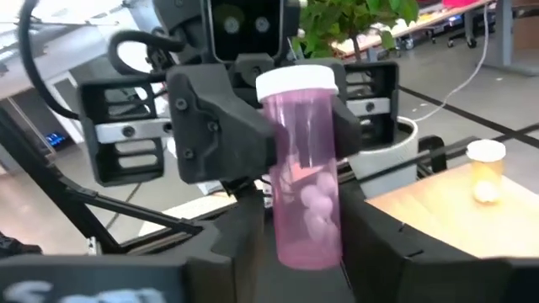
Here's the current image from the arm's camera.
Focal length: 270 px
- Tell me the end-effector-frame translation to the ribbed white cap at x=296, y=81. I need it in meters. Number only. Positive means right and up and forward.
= (+0.00, +0.05, -0.01)
